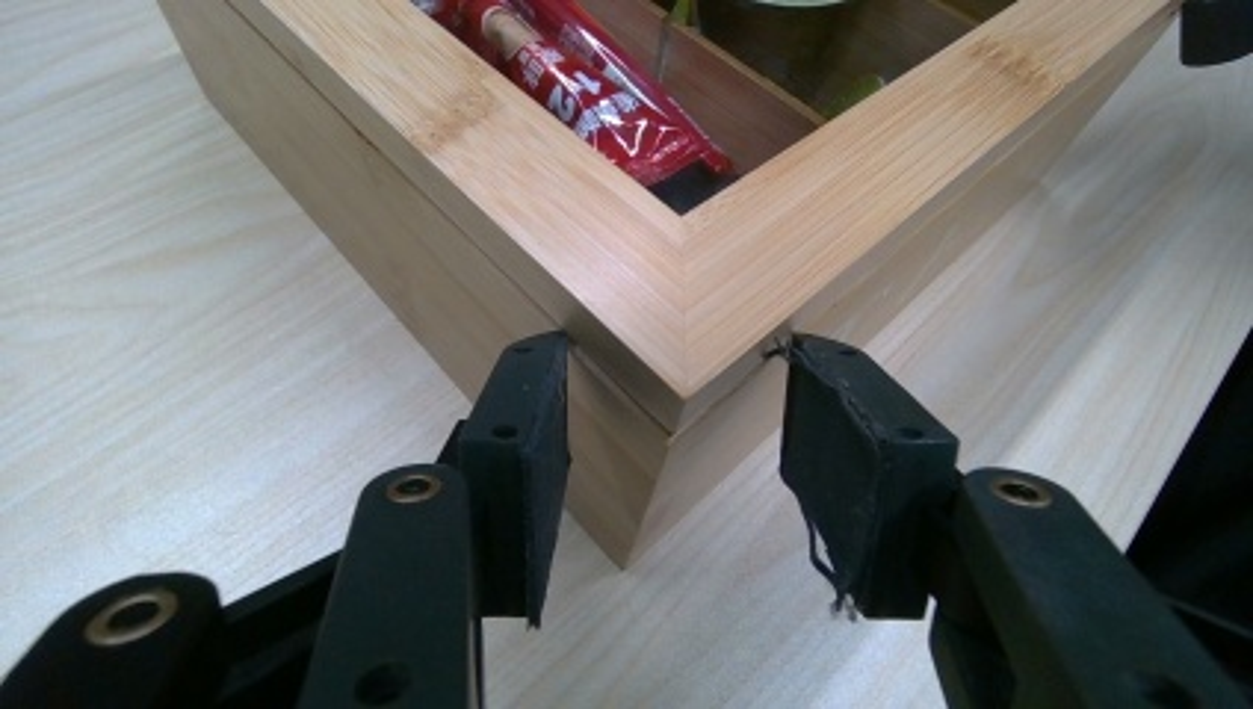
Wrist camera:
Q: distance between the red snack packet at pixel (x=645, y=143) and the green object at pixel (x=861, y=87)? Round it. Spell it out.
Nine centimetres
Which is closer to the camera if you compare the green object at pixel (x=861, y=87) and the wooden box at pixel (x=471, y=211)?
The wooden box
